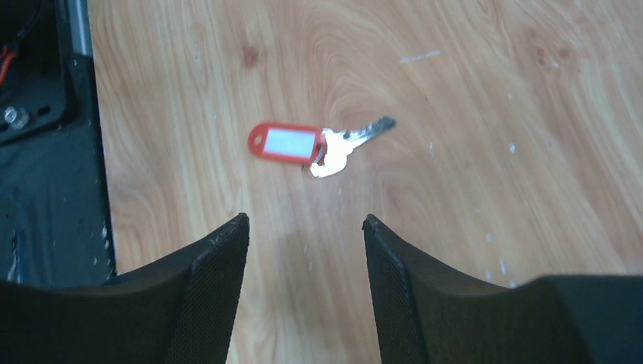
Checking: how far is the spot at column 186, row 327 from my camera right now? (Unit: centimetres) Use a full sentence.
From the viewpoint of this photo, the spot at column 186, row 327 is 8.0 centimeters away.
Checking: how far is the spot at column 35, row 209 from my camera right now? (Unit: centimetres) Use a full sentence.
From the viewpoint of this photo, the spot at column 35, row 209 is 21.7 centimeters away.
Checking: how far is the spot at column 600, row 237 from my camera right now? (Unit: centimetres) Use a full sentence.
From the viewpoint of this photo, the spot at column 600, row 237 is 15.0 centimeters away.
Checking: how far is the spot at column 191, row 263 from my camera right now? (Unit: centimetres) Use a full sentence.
From the viewpoint of this photo, the spot at column 191, row 263 is 8.9 centimeters away.
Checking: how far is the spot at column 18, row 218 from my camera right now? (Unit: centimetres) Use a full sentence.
From the viewpoint of this photo, the spot at column 18, row 218 is 21.7 centimeters away.
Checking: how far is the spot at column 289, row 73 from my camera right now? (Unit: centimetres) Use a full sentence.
From the viewpoint of this photo, the spot at column 289, row 73 is 20.0 centimeters away.
